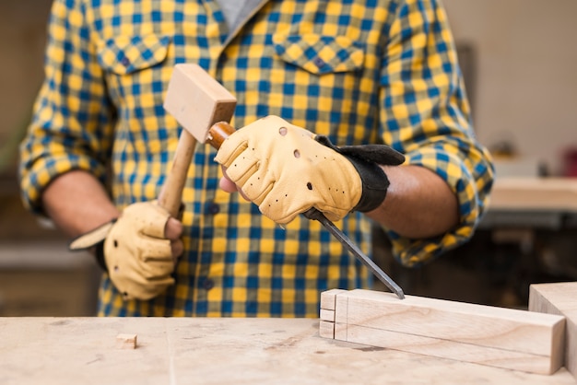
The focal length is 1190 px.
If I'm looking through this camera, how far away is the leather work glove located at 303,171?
I'd estimate 116.1 cm.
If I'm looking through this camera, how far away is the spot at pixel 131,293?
I'd estimate 139.2 cm.
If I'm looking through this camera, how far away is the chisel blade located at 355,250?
I'd estimate 119.6 cm.
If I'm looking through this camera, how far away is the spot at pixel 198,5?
I'd estimate 145.3 cm.
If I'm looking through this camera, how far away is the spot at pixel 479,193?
I'd estimate 145.4 cm.
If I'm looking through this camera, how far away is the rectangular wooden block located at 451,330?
I'd estimate 113.4 cm.
